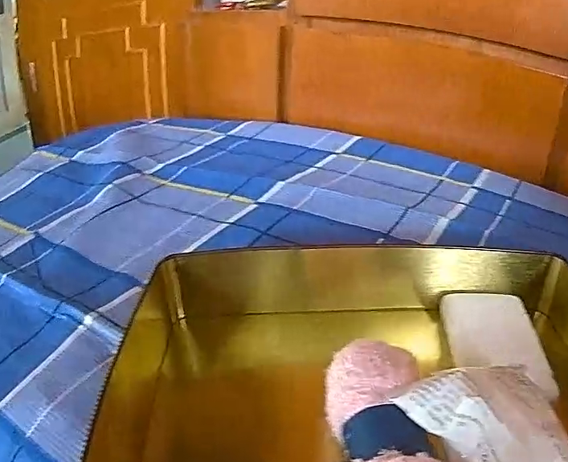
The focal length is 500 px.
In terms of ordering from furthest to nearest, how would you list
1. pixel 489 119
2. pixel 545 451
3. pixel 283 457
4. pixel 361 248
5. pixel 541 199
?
1. pixel 489 119
2. pixel 541 199
3. pixel 361 248
4. pixel 283 457
5. pixel 545 451

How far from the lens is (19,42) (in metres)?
1.628

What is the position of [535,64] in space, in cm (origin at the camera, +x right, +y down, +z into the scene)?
(27.5, -21.2, 50.0)

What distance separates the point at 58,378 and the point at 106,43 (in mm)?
1364

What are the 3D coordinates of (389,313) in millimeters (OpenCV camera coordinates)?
(73, 57, 333)

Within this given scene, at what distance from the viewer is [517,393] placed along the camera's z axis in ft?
0.623

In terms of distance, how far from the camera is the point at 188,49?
2.608ft

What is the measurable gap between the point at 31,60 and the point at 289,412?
186.2cm

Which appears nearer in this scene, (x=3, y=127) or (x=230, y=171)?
(x=230, y=171)

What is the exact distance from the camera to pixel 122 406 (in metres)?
0.231

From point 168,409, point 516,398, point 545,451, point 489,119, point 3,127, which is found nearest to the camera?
point 545,451

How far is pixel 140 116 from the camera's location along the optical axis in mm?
1440

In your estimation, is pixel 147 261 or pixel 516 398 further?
pixel 147 261

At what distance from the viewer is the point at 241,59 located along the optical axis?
0.739m

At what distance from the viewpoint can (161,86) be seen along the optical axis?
4.429ft

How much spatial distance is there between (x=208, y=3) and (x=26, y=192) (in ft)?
2.801

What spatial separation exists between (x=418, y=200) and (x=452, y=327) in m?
0.212

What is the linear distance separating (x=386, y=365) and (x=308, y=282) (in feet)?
0.347

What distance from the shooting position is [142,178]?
56.8cm

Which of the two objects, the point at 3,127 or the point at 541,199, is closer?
the point at 541,199

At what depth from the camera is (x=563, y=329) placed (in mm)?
293

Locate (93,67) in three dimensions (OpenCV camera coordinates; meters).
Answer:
(-0.629, -0.559, 1.466)

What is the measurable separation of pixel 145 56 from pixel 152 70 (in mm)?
48
